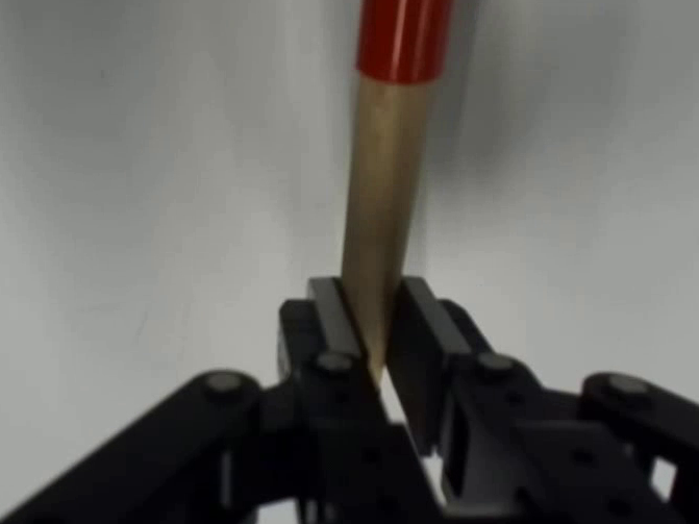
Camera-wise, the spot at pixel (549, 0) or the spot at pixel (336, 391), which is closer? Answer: For the spot at pixel (549, 0) versus the spot at pixel (336, 391), closer to the camera is the spot at pixel (336, 391).
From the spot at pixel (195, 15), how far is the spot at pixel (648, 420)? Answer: The direct distance between the spot at pixel (195, 15) and the spot at pixel (648, 420) works out to 13.2 centimetres.
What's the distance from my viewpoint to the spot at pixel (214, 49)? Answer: The camera is separated from the spot at pixel (214, 49) by 18.9 centimetres.
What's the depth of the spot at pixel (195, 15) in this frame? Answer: Along the camera's viewing axis, the spot at pixel (195, 15) is 18.4 centimetres out.
